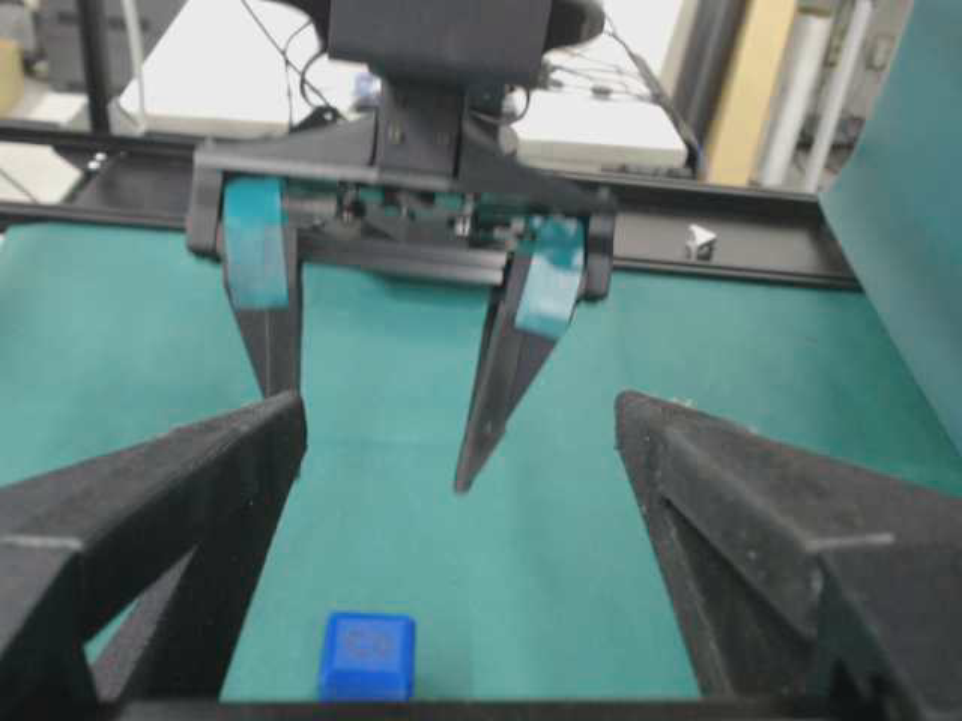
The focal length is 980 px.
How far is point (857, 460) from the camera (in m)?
0.633
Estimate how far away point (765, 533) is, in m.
0.098
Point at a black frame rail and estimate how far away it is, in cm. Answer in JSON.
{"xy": [720, 250], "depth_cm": 83.8}
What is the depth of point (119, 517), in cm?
9.5
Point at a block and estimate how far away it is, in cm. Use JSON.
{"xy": [369, 655], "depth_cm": 40.3}
